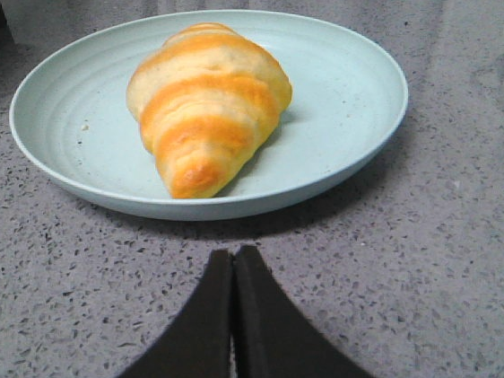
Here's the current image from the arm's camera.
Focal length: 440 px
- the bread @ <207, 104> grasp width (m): 0.07
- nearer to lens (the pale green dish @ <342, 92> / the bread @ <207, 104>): bread
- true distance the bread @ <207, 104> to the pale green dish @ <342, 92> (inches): 4
